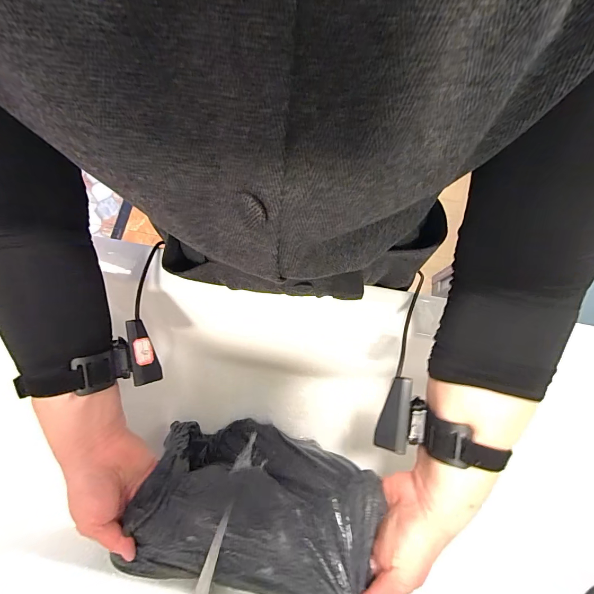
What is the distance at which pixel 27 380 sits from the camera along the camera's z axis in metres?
0.274

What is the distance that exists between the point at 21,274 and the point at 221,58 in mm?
262

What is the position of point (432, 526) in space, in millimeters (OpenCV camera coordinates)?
(112, 191, 258)

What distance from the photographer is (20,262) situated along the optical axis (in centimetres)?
26.1

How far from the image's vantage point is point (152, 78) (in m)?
0.129

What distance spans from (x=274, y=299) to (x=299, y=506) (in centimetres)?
25.5

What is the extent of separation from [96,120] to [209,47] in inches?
2.36

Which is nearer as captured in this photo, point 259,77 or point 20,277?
point 259,77

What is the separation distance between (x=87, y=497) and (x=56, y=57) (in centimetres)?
32.8

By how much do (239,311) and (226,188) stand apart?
1.047ft

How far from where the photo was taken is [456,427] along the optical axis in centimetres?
25.7

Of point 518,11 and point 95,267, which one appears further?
point 95,267

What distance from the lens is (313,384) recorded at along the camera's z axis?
52.8 centimetres

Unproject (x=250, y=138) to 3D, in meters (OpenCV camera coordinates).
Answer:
(-0.020, -0.068, 0.134)

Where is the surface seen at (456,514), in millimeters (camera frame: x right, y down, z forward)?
(129, 177, 253)

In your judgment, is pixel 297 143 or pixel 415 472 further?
pixel 415 472

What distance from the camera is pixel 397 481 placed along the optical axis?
1.005 ft

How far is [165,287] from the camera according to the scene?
409 millimetres

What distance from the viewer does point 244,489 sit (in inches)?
13.95

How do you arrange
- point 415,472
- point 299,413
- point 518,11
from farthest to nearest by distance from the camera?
point 299,413
point 415,472
point 518,11

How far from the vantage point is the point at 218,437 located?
0.496 m

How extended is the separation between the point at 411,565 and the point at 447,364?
16.4 cm

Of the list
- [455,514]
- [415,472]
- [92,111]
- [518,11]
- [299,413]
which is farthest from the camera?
[299,413]
